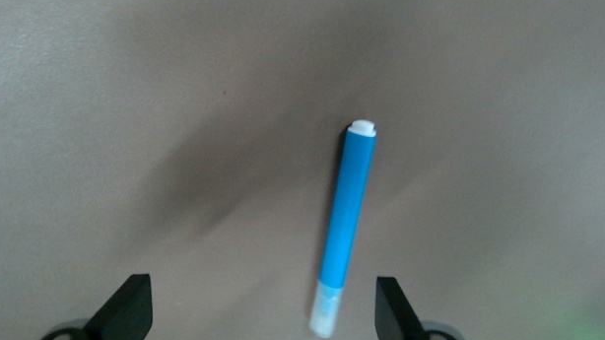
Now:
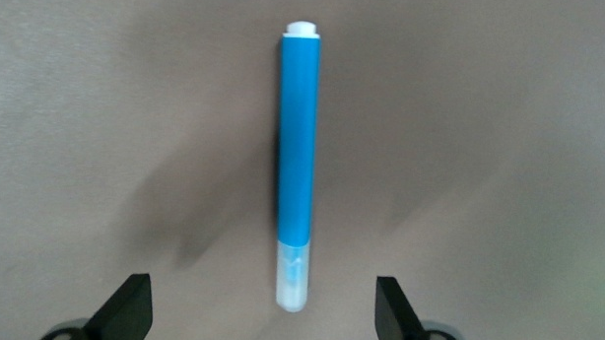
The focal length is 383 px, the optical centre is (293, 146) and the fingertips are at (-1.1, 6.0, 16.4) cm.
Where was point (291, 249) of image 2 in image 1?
[329, 289]
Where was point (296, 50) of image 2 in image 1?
[358, 145]
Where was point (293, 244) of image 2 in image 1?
[331, 286]
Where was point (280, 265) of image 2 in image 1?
[318, 300]
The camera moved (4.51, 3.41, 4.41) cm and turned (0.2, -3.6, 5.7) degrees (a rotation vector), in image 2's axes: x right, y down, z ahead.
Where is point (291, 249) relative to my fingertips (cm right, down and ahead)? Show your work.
Match in image 1: (329, 289)
Lens distortion: small
With the camera's turn undone = (329, 289) rotated by (-0.2, 3.6, -5.7) degrees = (368, 286)
Shift in x = 368 - 291 = 77 px
Pixels from centre = 368 - 293 = 75 px
Depth = (focal length * move right - pixels from centre * move ahead) / shift = (383 * 4.51 - 75 * 4.41) / 77 = (1727.33 - 330.75) / 77 = 1396.58 / 77 = 18.1 cm
Right of the camera = (x - centre x) * depth / focal length = (291 - 293) * 18.1 / 383 = -0.1 cm
Down from the camera = (y - centre y) * depth / focal length = (249 - 146) * 18.1 / 383 = 4.9 cm
From the fingertips = (right, down, depth) - fingertips = (-0.1, 4.9, 18.1) - (-1.1, 6.0, 16.4) = (1.0, -1.1, 1.7) cm
If I closed now, would that point be between the fingertips? no
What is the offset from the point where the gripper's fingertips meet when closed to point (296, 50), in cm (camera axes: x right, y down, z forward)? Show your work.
Match in image 1: (358, 145)
Lens distortion: small
With the camera's turn undone = (358, 145) rotated by (-0.2, 3.6, -5.7) degrees = (383, 139)
Shift in y = 139 - 50 = 89 px
Pixels from centre = 139 - 146 = -7 px
Depth = (focal length * move down - pixels from centre * move ahead) / shift = (383 * 3.41 - (-7) * 4.41) / 89 = (1306.03 - (-30.87)) / 89 = 1336.9 / 89 = 15.0 cm
Right of the camera = (x - centre x) * depth / focal length = (296 - 293) * 15.0 / 383 = 0.1 cm
Down from the camera = (y - centre y) * depth / focal length = (50 - 146) * 15.0 / 383 = -3.8 cm
From the fingertips = (right, down, depth) - fingertips = (0.1, -3.8, 15.0) - (-1.1, 6.0, 16.4) = (1.2, -9.8, -1.4) cm
If I closed now, would that point be between the fingertips? no
